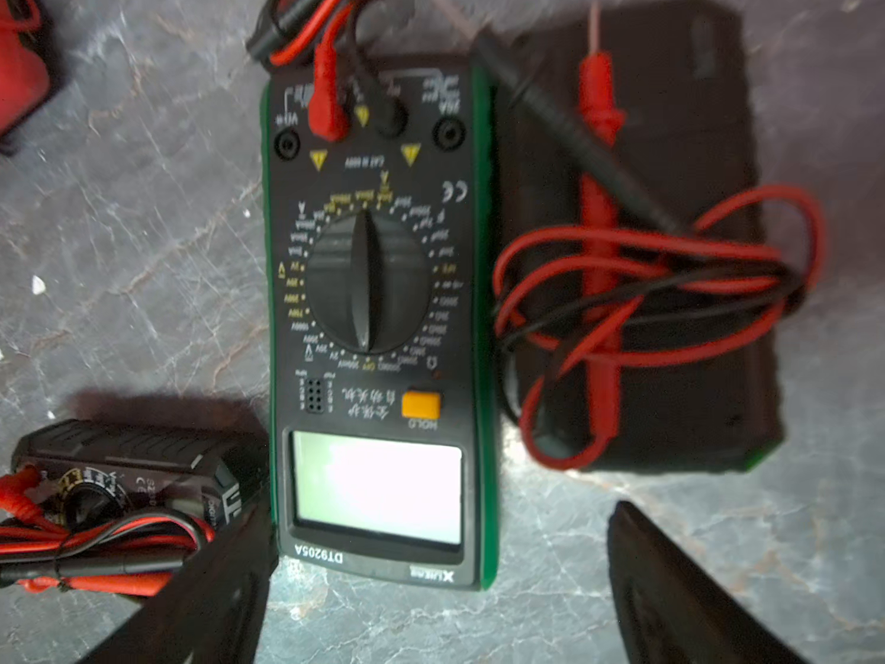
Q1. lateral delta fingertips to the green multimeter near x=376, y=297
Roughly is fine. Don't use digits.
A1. twenty millimetres left

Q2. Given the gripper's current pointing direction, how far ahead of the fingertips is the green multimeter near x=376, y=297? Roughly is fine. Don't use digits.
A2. fifty-six millimetres

